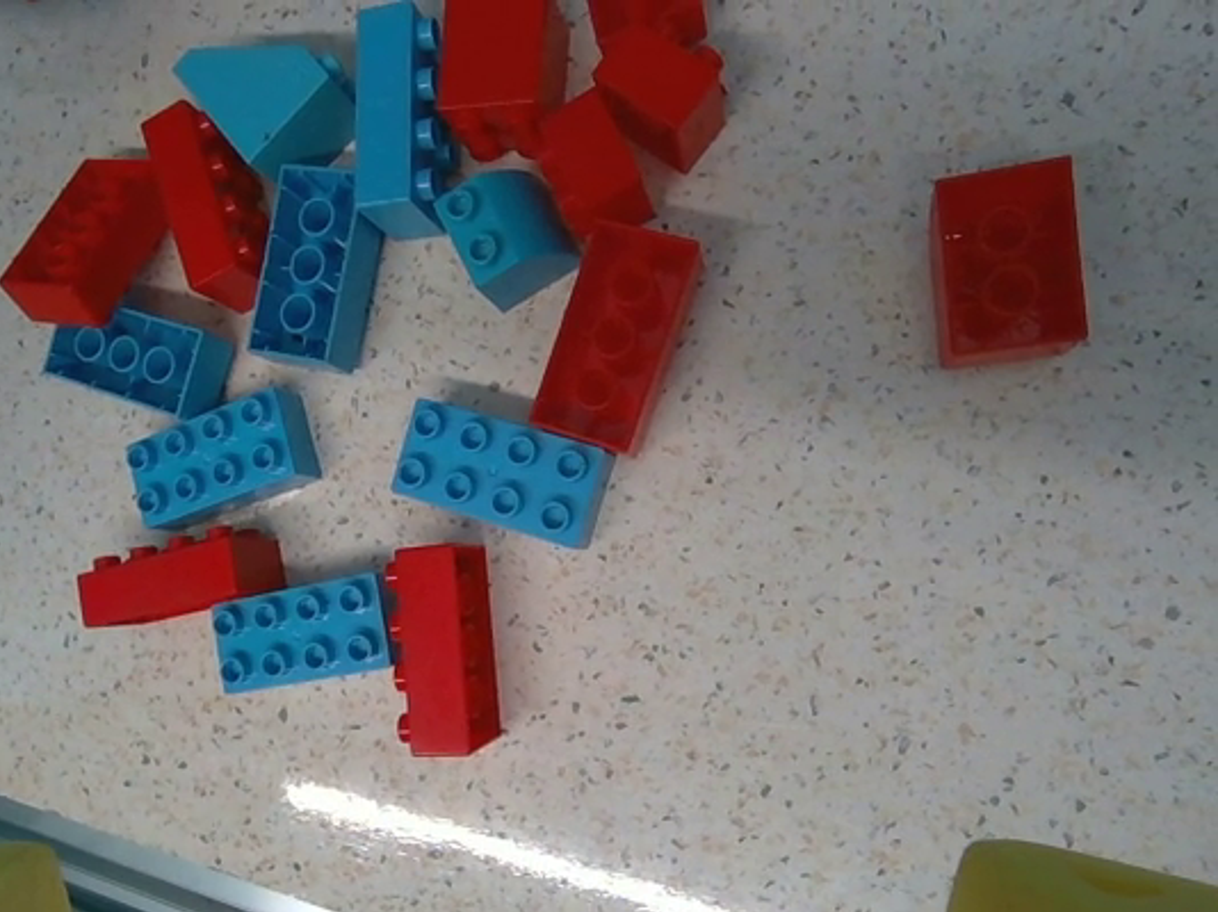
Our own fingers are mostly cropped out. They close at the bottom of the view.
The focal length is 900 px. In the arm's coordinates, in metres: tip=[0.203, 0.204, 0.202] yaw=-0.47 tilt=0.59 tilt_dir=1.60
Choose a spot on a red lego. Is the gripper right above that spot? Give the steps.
Red lego: pixel (1002, 226)
Going straight down, the gripper lands at: (693, 698)
Error right in the image ~ 0.086 m
Error up in the image ~ 0.127 m
Image right, in the arm's axes = (cos(yaw), sin(yaw)) = (cos(-0.47), sin(-0.47)) = (0.892, -0.453)
Image up, in the arm's axes = (-sin(yaw), cos(yaw)) = (0.453, 0.892)
Move = error right * image right + error up * image up = 0.086 * (0.892, -0.453) + 0.127 * (0.453, 0.892) = (0.134, 0.074) m
Goal = tip + move = (0.203, 0.204) + (0.134, 0.074) = (0.337, 0.278) m
Distance to move = sqrt(0.134**2 + 0.074**2) = 0.153 m
Lined up (within 0.02 m)? 0.153 >= 0.02, so no
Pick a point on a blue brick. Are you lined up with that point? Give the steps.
Blue brick: pixel (516, 477)
Going straight down, the gripper lands at: (693, 698)
Error right in the image ~ -0.050 m
Error up in the image ~ 0.069 m
Image right, in the arm's axes = (cos(yaw), sin(yaw)) = (cos(-0.47), sin(-0.47)) = (0.892, -0.453)
Image up, in the arm's axes = (-sin(yaw), cos(yaw)) = (0.453, 0.892)
Move = error right * image right + error up * image up = -0.050 * (0.892, -0.453) + 0.069 * (0.453, 0.892) = (-0.013, 0.084) m
Goal = tip + move = (0.203, 0.204) + (-0.013, 0.084) = (0.190, 0.288) m
Distance to move = sqrt((-0.013)**2 + 0.084**2) = 0.085 m
Lined up (within 0.02 m)? 0.085 >= 0.02, so no
